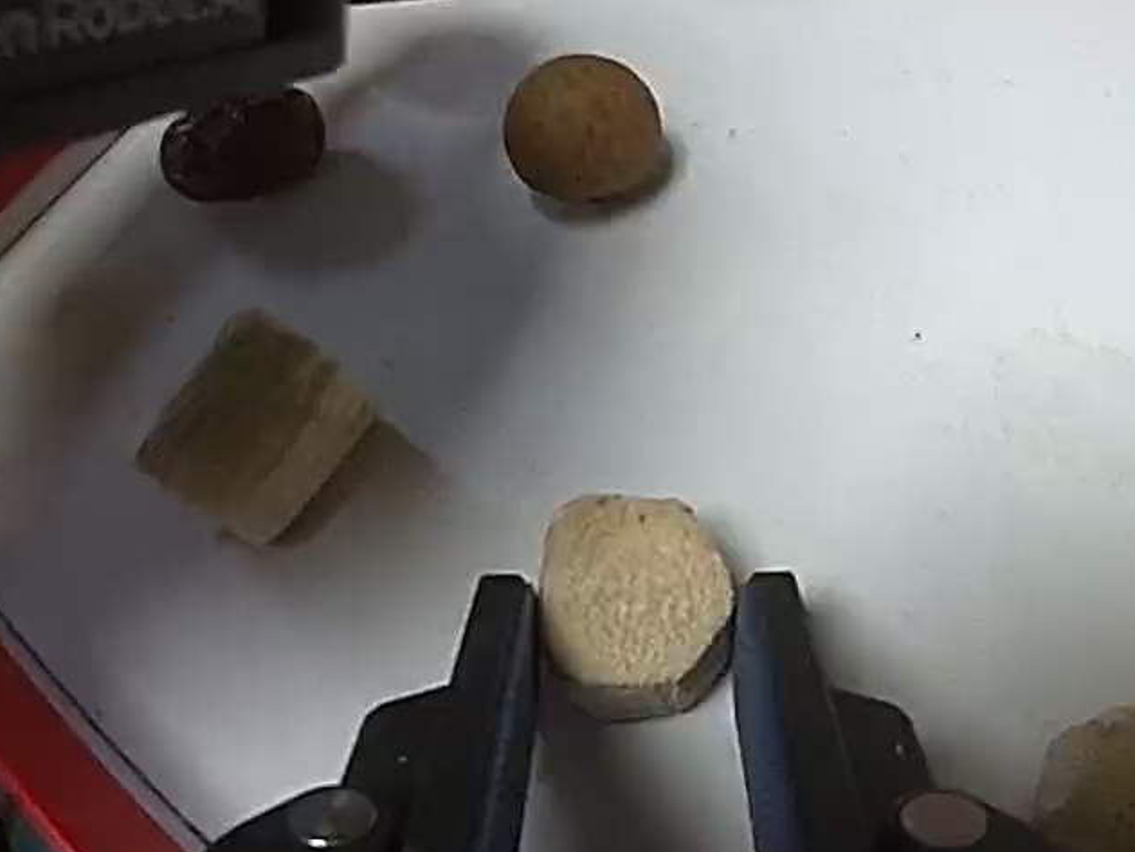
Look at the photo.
Which edge of the photo, right or left, is the wedge-shaped beige chunk farther from?
1. right 2. left

1. right

If the wedge-shaped beige chunk and the brown ball were swept leftward together in the camera's view, which of the brown ball or the wedge-shaped beige chunk would be at the back, liable to be bumped from behind?
1. the brown ball 2. the wedge-shaped beige chunk

1. the brown ball

